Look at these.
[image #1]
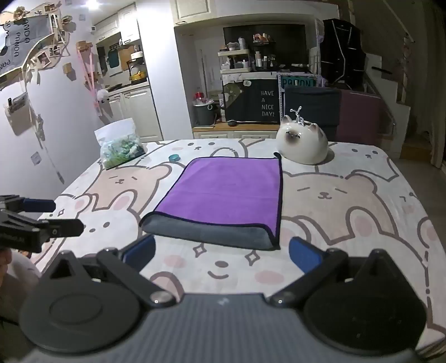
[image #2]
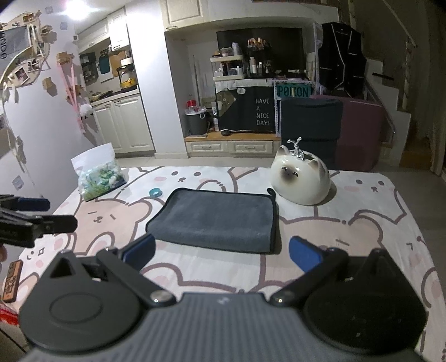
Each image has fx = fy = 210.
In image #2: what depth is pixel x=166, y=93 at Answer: 6.6 ft
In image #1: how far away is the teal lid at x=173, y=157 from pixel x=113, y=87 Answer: 8.7 ft
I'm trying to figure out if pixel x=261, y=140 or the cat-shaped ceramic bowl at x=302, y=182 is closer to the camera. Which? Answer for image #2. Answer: the cat-shaped ceramic bowl at x=302, y=182
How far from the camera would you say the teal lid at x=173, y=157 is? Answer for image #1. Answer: 2.3 ft
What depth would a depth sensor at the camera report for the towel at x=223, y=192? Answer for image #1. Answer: 1.7 ft
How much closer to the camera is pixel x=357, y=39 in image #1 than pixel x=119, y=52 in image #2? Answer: 2.6 ft
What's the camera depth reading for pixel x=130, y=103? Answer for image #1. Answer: 7.7 ft
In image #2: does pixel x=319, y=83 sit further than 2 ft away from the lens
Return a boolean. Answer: true
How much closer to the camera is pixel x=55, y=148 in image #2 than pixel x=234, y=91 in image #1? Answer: 4.1 ft
